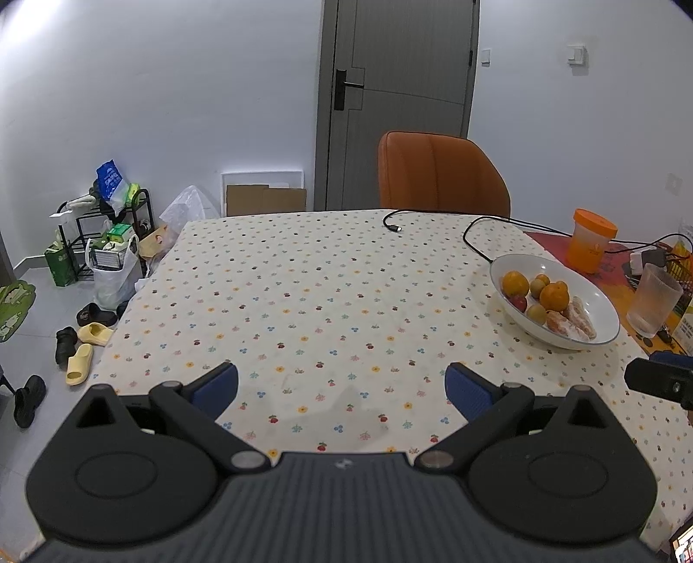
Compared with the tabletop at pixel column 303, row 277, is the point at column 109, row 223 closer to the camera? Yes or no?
no

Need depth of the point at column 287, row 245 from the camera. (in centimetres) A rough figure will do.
That's 50 cm.

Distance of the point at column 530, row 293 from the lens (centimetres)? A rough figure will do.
The point at column 530, row 293 sits about 42 cm away.

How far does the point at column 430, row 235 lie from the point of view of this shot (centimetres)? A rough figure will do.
Somewhere near 57 cm.

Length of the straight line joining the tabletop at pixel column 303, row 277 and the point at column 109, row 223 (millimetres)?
Just about 1695 mm.

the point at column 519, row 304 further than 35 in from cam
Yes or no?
no

